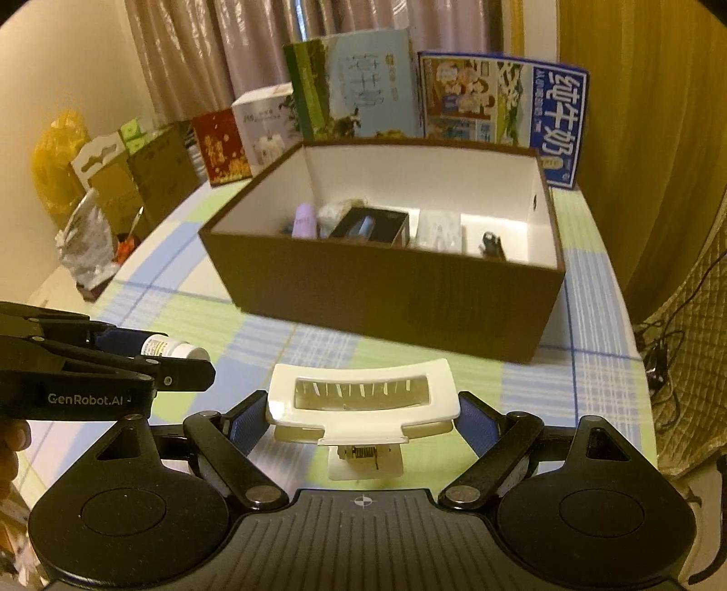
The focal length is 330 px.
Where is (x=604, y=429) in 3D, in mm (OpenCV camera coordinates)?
(64, 30, 70)

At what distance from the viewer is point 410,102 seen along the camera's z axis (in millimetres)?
464

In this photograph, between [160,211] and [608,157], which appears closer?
[608,157]

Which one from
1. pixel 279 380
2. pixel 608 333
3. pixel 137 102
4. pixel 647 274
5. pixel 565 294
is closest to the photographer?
pixel 279 380

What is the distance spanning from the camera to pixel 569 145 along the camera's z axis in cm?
44.0

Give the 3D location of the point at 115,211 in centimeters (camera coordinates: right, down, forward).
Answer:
(-97.4, -40.8, 103.5)

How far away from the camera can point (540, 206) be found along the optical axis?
32.9 cm

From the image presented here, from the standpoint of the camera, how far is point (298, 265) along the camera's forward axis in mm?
302

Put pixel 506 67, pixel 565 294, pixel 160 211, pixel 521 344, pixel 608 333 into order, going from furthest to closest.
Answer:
pixel 160 211 → pixel 506 67 → pixel 565 294 → pixel 608 333 → pixel 521 344

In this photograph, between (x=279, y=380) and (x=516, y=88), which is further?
(x=516, y=88)

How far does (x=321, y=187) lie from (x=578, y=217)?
416 millimetres

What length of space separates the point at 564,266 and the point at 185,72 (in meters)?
1.988

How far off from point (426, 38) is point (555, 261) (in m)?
1.311

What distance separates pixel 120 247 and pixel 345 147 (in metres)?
1.050

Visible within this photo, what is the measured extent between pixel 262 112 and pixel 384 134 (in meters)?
0.228

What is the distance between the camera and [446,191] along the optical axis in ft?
1.477

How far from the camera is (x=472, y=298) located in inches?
10.30

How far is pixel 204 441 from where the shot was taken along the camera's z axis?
0.249 feet

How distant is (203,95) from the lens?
135.9 cm

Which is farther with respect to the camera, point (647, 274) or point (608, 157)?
point (647, 274)

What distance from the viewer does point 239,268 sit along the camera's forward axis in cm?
33.6

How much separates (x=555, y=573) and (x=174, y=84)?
85.29 inches

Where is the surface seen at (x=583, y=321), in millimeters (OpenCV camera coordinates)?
(244, 7, 320)
